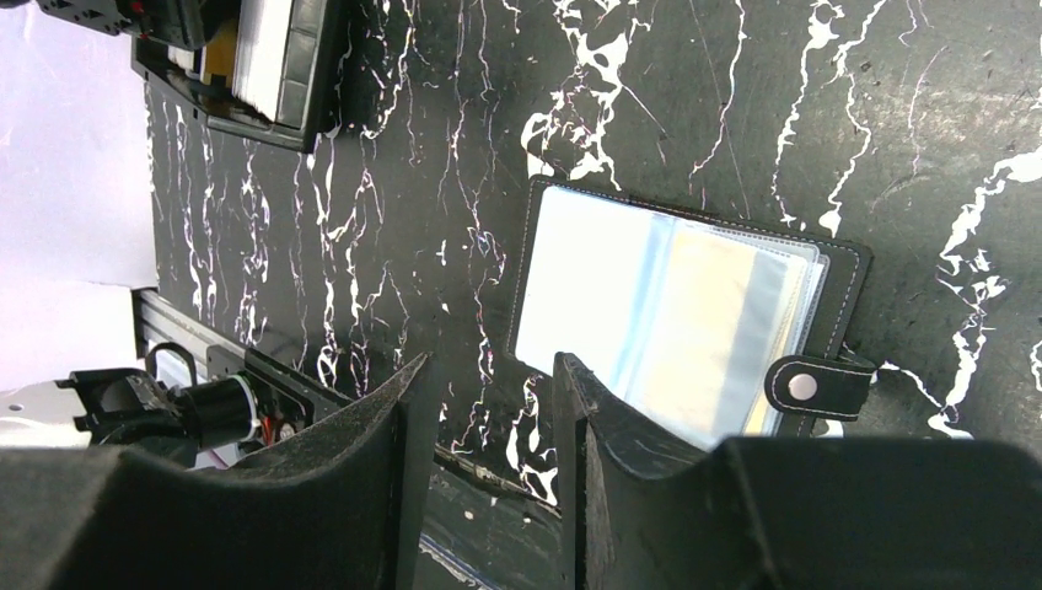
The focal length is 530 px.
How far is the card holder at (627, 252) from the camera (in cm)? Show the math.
Actual size ≈ 16.8 cm
Edge pixels: (514, 288), (870, 365)
Size in the image = sqrt((870 - 514)^2 + (365 - 288)^2) = 364 px
Depth = focal length * actual size / size in the image = 530 * 16.8 / 364 = 24.5 cm
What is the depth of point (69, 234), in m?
0.629
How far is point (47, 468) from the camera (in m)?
0.033
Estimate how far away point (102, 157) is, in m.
0.632
